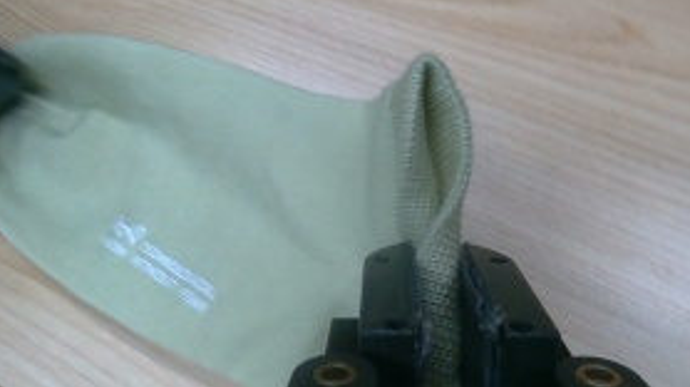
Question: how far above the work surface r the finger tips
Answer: 3.6 centimetres.

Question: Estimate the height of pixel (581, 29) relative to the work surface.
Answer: 0.0 centimetres.

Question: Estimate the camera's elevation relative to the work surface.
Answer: 14.7 centimetres.

